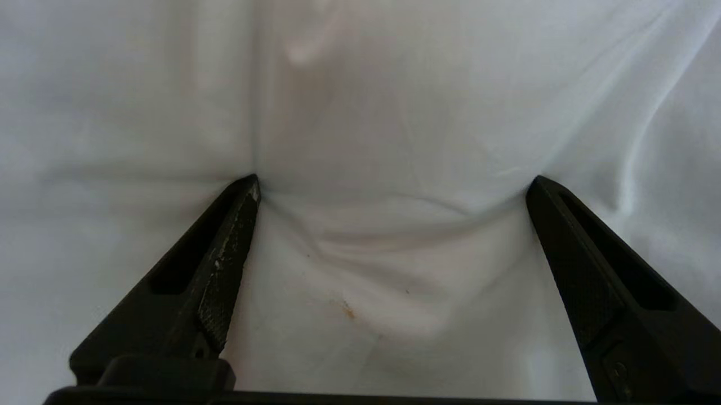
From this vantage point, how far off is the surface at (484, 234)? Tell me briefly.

13.3 cm from the camera.

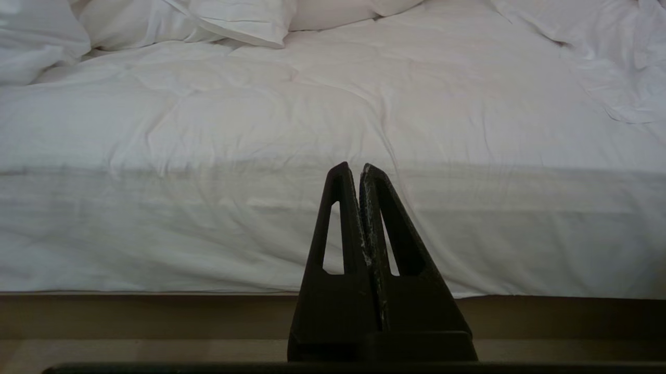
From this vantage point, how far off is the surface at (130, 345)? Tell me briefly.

77.7 cm from the camera.

